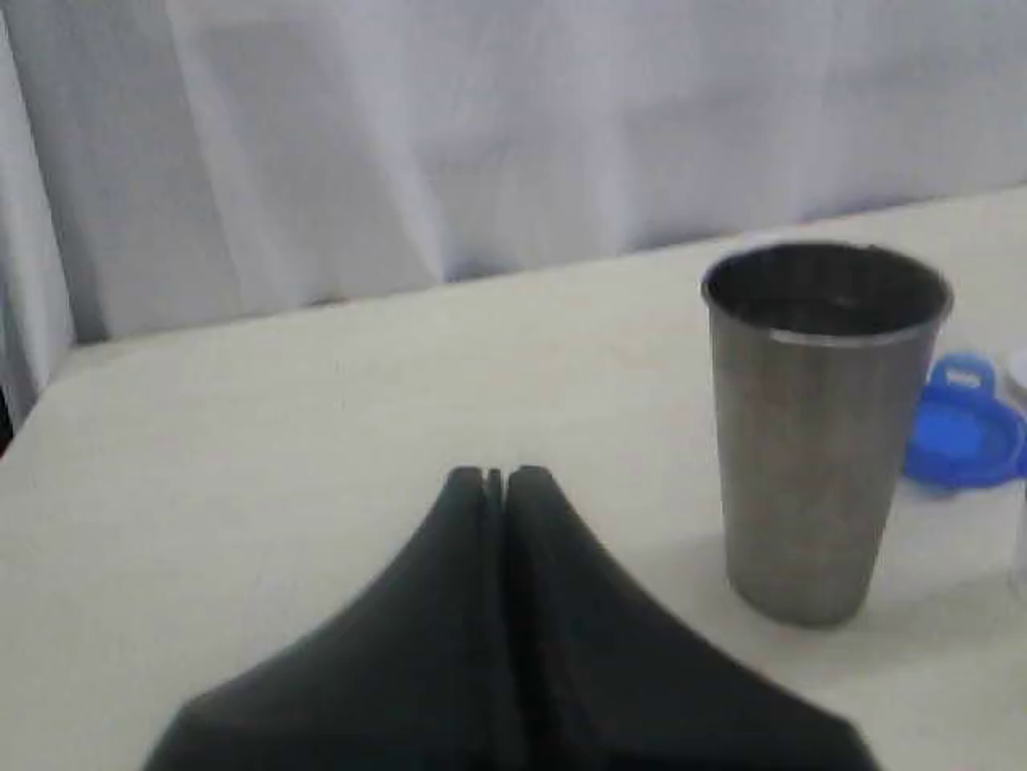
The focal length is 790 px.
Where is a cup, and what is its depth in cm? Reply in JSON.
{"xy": [815, 423], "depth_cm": 28.6}
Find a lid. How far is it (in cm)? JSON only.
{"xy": [963, 429], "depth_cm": 44.0}
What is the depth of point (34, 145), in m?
0.60
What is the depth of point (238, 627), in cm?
38.4
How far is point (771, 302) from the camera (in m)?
0.34
